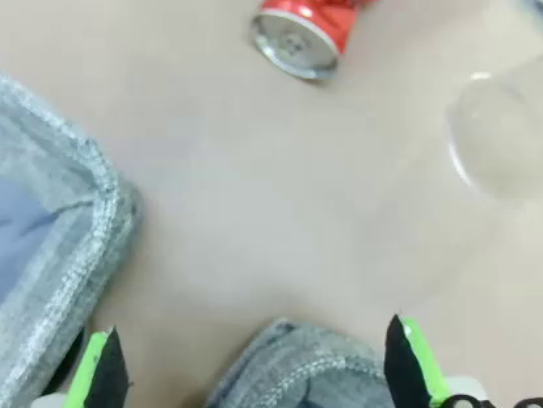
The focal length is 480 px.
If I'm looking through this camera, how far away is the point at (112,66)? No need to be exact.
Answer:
Roughly 25 centimetres
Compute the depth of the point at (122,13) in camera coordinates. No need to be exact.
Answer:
Roughly 26 centimetres
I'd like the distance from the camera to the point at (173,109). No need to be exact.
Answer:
Roughly 26 centimetres
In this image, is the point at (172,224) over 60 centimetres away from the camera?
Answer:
No
